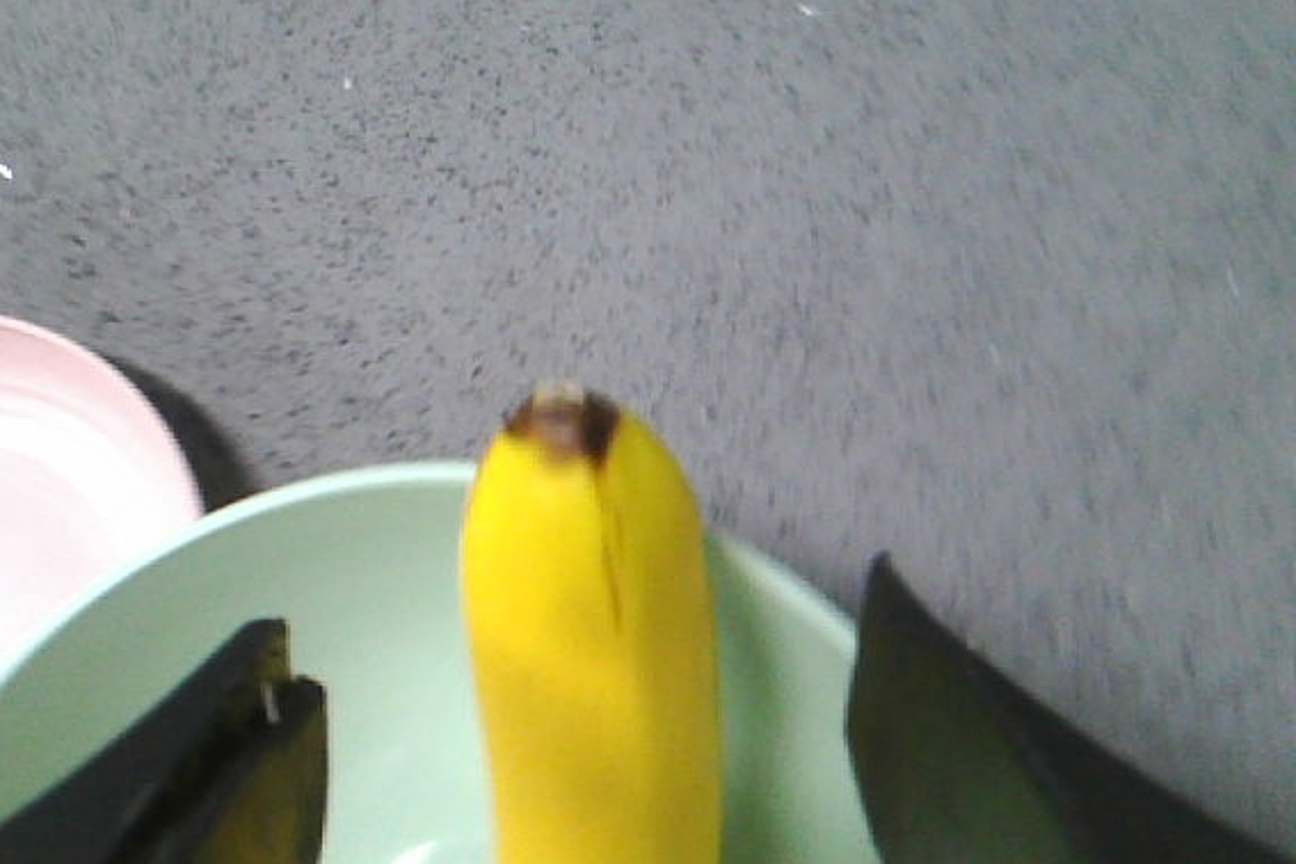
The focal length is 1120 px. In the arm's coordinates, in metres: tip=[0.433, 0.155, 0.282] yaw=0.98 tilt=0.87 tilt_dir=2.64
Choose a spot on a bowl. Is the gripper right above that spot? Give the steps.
Bowl: pixel (348, 554)
Going straight down, the gripper lands at: (640, 807)
Error right in the picture ≈ -0.054 m
Error up in the picture ≈ 0.049 m
Picture right, in the arm's axes = (cos(yaw), sin(yaw)) = (cos(0.98), sin(0.98)) = (0.557, 0.830)
Picture up, in the arm's axes = (-sin(yaw), cos(yaw)) = (-0.830, 0.557)
Move = error right × picture right + error up × picture up = -0.054 × (0.557, 0.830) + 0.049 × (-0.830, 0.557) = (-0.071, -0.018) m
Target = tip + move = (0.433, 0.155) + (-0.071, -0.018) = (0.362, 0.137) m
Distance to move = √((-0.071)² + (-0.018)²) = 0.073 m
Lined up (within 0.02 m)? 0.073 ≥ 0.02, so no
